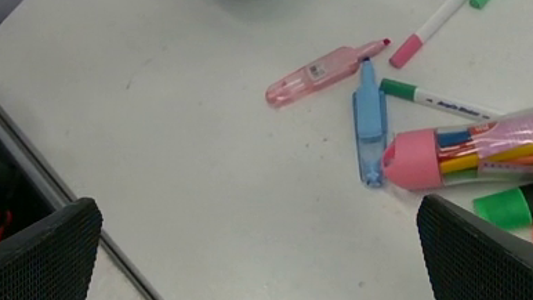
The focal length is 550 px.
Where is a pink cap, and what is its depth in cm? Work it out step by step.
Pixel: (410, 163)
Endpoints: (406, 133), (415, 189)
Size in the image = √((415 - 406)² + (189 - 133)²) = 57 px
Actual size ≈ 4.0 cm
Depth = focal length × actual size / size in the image = 550 × 4.0 / 57 = 38.6 cm
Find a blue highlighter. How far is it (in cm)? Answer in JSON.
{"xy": [370, 108], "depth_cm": 43.8}
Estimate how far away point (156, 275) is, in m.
0.46
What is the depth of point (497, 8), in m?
0.45
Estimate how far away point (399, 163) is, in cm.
38.2
